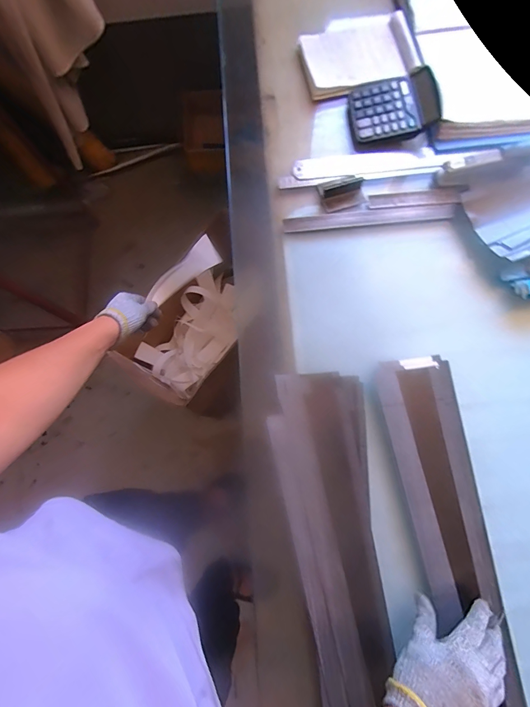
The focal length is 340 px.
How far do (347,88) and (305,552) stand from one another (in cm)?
81.2

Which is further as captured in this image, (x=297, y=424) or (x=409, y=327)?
(x=409, y=327)

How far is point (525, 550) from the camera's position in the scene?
468mm

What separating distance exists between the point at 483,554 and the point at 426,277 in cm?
41.3

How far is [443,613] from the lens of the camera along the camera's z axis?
42.9cm

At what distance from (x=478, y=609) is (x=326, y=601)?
7.14 inches

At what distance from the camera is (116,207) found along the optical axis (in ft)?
5.032

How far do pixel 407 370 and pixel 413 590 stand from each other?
28.9 centimetres

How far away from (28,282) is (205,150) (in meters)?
0.920

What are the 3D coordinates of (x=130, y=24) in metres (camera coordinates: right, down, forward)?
(-0.446, -1.089, 1.123)

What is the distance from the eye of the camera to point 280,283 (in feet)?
1.900

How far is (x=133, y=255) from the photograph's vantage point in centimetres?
145.3

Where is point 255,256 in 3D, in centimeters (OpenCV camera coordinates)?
(-4.0, -39.8, 139.0)

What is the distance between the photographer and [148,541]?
1.370 ft

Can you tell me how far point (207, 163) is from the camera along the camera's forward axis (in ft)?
5.003

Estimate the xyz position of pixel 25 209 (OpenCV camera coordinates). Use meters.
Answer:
(-0.974, -0.585, 1.380)

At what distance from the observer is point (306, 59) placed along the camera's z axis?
0.672 meters

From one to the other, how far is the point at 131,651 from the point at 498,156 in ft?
2.694

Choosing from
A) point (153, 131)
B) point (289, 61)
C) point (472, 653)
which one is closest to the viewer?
point (472, 653)

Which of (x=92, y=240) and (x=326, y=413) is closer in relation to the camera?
(x=326, y=413)

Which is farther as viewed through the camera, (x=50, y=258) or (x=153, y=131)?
(x=153, y=131)

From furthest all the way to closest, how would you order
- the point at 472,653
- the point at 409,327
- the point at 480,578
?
the point at 409,327
the point at 480,578
the point at 472,653

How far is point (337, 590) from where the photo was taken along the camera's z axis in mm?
446
